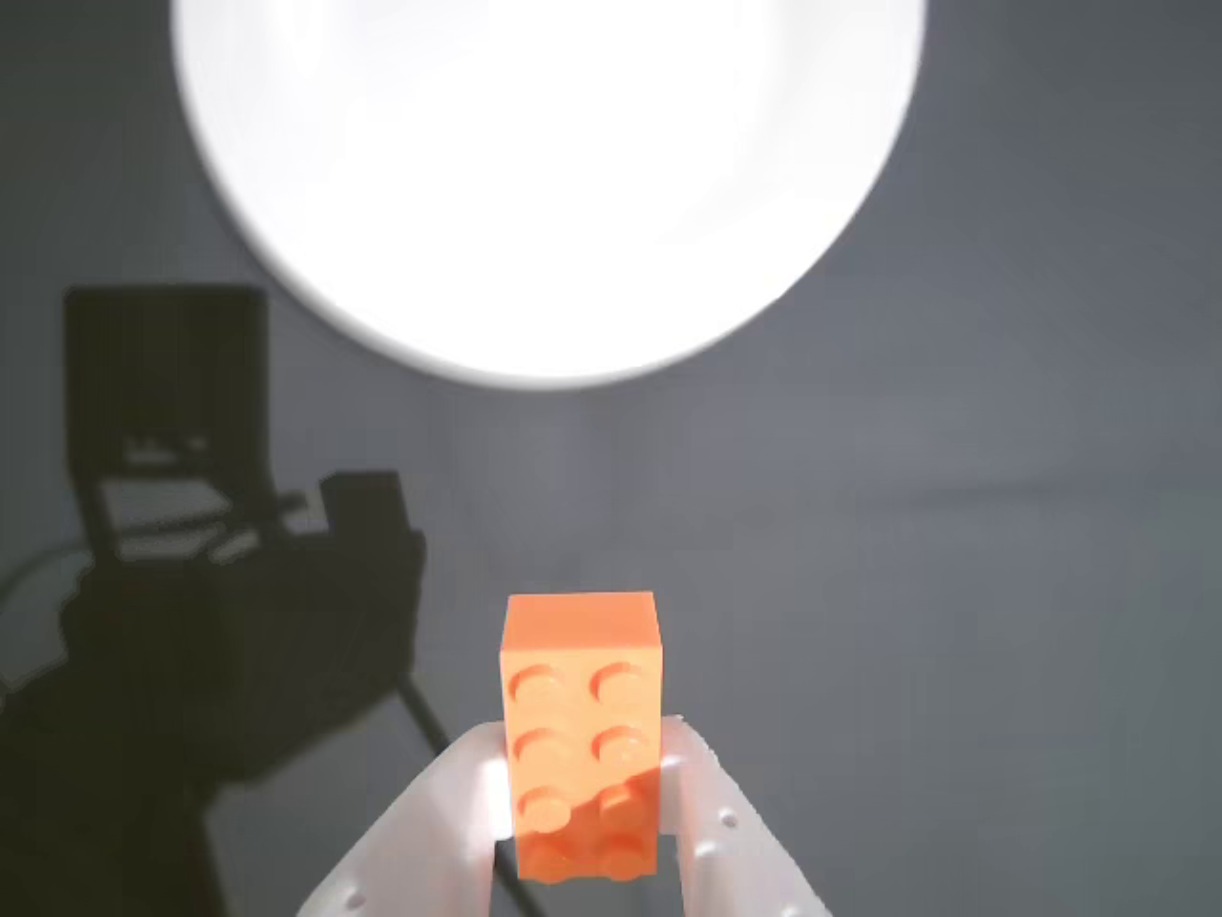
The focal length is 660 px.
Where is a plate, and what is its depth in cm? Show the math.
Pixel: (556, 172)
Endpoints: (222, 194), (865, 194)
Apparent span = 865 - 222 = 643 px
Real span ≈ 17.0 cm
Depth = focal length × real span / apparent span = 660 × 17.0 / 643 = 17.4 cm
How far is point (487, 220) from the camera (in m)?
0.19
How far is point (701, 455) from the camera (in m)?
0.20
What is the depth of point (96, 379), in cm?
19.8
